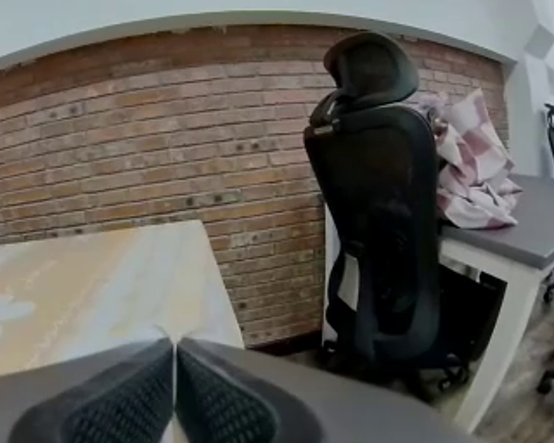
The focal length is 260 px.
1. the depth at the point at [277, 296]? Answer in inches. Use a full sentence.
The estimated depth of the point at [277, 296] from the camera is 49.3 inches.
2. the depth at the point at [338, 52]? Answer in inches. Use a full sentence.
The estimated depth of the point at [338, 52] from the camera is 27.4 inches.
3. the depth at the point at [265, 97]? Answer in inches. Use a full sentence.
The estimated depth of the point at [265, 97] from the camera is 40.5 inches.
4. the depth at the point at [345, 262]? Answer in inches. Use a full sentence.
The estimated depth of the point at [345, 262] from the camera is 35.6 inches.
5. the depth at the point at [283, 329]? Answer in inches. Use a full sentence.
The estimated depth of the point at [283, 329] from the camera is 52.2 inches.
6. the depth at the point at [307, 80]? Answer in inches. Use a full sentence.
The estimated depth of the point at [307, 80] from the camera is 42.7 inches.
